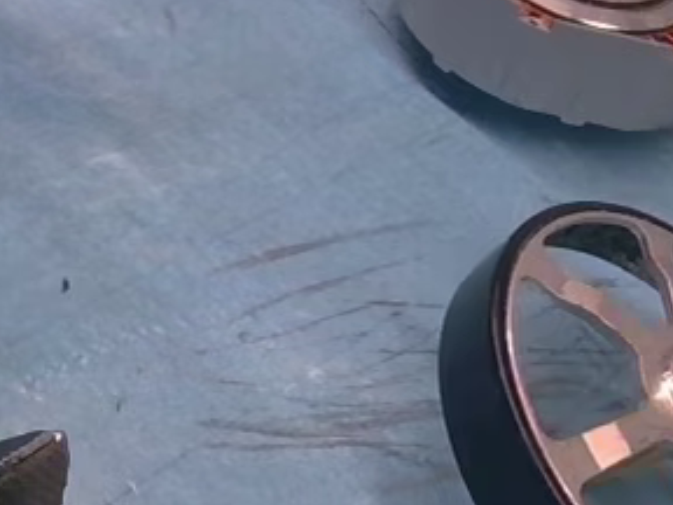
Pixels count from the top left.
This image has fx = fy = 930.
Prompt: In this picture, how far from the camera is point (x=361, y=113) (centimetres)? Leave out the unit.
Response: 24.5

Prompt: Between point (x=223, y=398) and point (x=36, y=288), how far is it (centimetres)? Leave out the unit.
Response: 4.5

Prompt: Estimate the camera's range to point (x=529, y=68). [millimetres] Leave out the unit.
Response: 240

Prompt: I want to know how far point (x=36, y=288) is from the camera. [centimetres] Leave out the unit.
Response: 18.4

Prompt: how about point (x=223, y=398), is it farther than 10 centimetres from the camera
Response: Yes

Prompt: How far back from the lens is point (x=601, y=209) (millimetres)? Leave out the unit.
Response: 187

